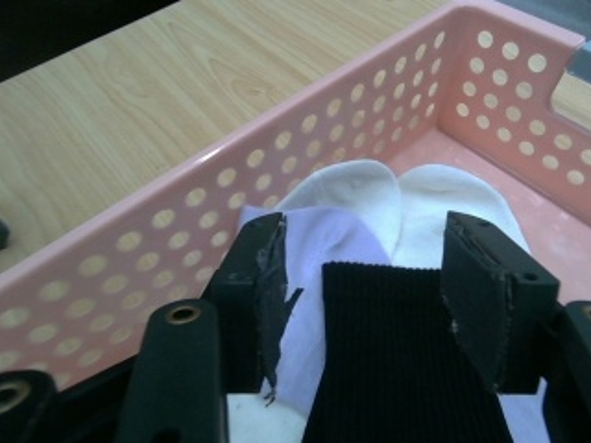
In this image, the depth of the lavender sock at x=327, y=244 is roughly 20.4 cm.
The distance from the camera to the black ribbed sock at x=392, y=368 is 16.4 cm.
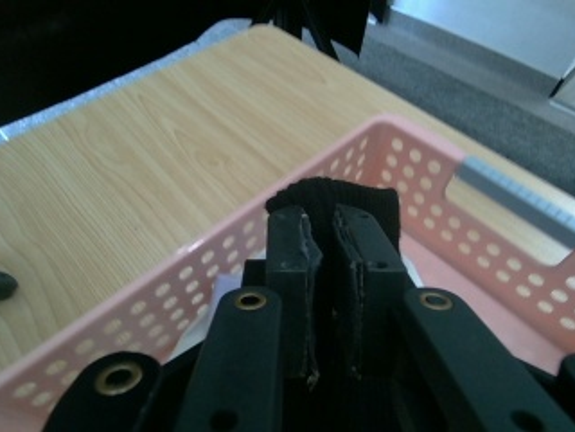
In this image, the depth of the pink basket at x=478, y=261 is roughly 27.4 cm.
The distance from the camera to pixel x=468, y=148 is 36.8 cm.
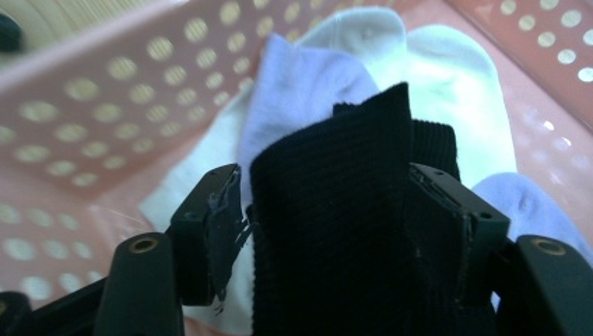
In this image, the depth of the black sock at x=336, y=231 is roughly 10.9 cm.
The distance from the camera to pixel x=488, y=140 is 17.4 cm.
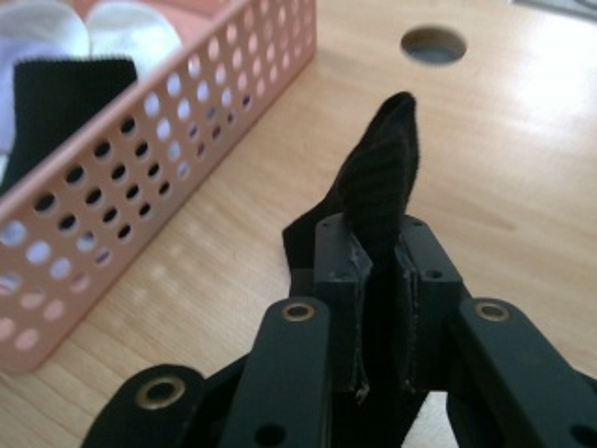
In this image, the depth of pixel x=204, y=88 is roughly 21.6 cm.
The distance from the camera to the basket wall at x=125, y=187 is 19.6 cm.
